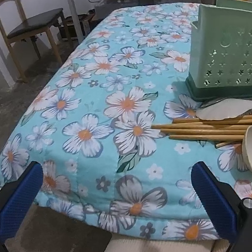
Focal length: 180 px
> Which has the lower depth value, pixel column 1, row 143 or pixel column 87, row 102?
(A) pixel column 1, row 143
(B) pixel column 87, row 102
B
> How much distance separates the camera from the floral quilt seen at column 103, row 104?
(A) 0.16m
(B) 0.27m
B
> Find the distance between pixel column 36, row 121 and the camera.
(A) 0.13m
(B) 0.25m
B
